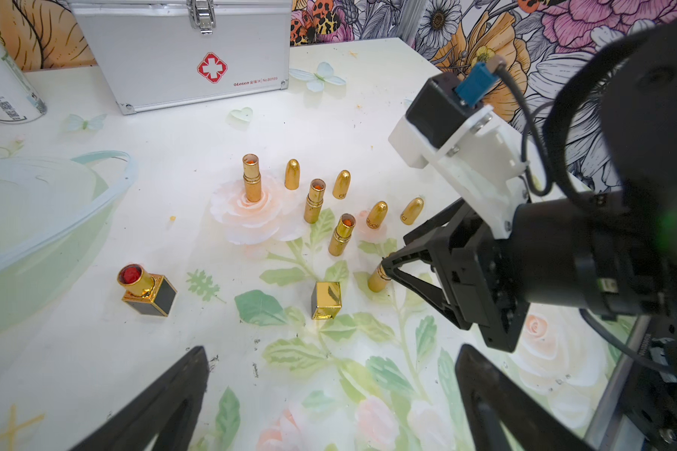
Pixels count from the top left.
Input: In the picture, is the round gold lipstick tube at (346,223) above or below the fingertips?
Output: above
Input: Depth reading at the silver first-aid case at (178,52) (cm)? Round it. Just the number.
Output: 33
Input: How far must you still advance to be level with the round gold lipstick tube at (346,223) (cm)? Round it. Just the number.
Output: 17
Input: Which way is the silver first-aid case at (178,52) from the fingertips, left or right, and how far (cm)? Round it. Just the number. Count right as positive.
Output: -21
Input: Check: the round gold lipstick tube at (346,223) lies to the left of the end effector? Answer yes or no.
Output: no
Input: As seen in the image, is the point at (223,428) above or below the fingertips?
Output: below
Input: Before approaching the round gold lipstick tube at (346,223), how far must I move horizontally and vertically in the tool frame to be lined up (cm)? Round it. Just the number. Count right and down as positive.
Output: [1, 3]
